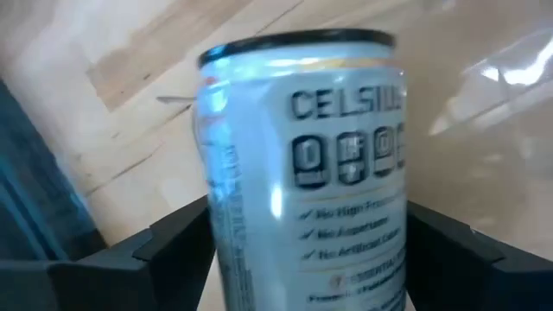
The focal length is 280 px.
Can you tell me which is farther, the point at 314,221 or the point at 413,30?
the point at 413,30

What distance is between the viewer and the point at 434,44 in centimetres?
9.6

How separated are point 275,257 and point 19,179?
17.0 centimetres

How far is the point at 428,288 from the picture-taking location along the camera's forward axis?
0.255ft

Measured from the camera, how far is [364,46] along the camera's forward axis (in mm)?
60

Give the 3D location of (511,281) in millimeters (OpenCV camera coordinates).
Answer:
(45, 24, 53)

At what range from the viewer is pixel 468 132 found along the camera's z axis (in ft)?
0.323

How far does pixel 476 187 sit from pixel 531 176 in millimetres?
17

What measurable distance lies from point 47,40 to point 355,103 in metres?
0.163

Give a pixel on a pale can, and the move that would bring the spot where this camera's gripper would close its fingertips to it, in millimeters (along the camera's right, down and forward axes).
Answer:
(302, 182), offset (-5, -14, -50)

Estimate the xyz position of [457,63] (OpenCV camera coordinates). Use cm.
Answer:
(6.1, -3.2, 9.5)

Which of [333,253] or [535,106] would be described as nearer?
[333,253]

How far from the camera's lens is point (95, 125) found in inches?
5.63

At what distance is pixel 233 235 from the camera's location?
66 mm

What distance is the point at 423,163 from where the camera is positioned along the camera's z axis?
104 millimetres

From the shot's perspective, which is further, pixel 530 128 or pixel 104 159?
pixel 104 159

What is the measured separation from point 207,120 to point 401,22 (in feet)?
0.254

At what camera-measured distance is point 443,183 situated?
4.10 inches
